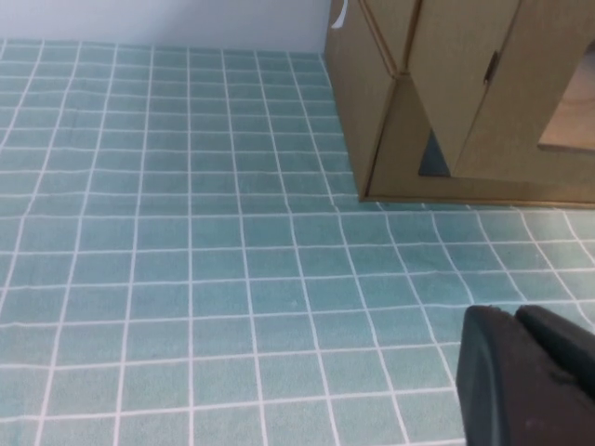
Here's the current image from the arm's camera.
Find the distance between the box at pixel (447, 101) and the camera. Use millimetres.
289
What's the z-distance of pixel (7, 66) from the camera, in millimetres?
549
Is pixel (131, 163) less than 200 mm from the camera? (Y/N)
N.
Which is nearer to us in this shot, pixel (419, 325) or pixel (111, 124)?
pixel (419, 325)
